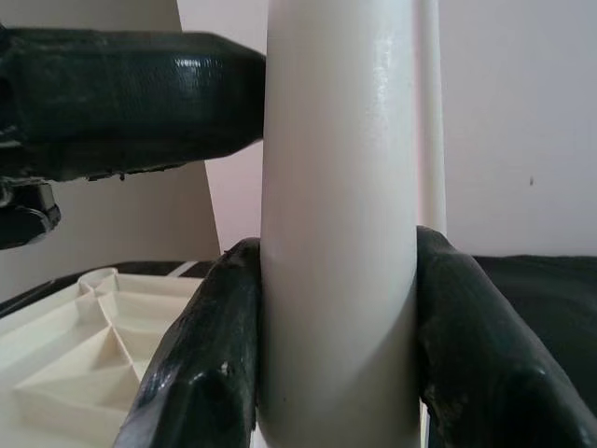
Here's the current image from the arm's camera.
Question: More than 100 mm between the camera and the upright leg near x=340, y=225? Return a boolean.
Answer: false

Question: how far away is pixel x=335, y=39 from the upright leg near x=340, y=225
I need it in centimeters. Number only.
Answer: 3

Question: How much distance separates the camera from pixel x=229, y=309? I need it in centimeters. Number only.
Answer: 6

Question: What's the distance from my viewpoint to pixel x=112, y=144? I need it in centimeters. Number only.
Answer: 7

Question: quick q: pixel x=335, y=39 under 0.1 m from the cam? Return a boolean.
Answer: true

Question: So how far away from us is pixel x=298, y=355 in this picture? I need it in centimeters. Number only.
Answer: 7

